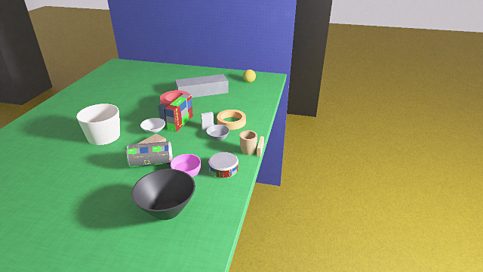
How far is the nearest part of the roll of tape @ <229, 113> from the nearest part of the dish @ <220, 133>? 0.5 in.
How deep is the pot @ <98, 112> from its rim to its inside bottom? 3.4 in.
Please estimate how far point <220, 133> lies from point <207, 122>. 2.5 in.
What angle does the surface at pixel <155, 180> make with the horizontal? 62°.
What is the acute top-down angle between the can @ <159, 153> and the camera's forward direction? 80°.
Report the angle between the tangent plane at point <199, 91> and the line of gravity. 0°.
